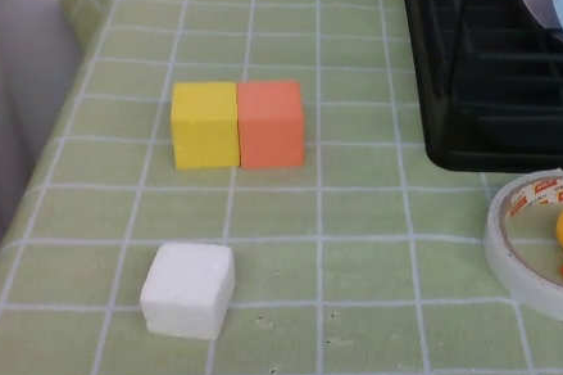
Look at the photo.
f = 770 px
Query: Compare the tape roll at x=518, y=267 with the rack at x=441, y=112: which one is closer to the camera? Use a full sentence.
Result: Looking at the tape roll at x=518, y=267 and the rack at x=441, y=112, the camera sits closer to the tape roll.
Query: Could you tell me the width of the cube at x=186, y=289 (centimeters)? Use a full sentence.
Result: Width-wise, the cube at x=186, y=289 comes in at 3.9 centimeters.
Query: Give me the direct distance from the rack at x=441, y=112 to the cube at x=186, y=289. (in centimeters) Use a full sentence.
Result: Going straight from the rack at x=441, y=112 to the cube at x=186, y=289 covers 18.6 centimeters.
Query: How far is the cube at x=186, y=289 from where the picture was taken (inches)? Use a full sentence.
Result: The camera is separated from the cube at x=186, y=289 by 13.8 inches.
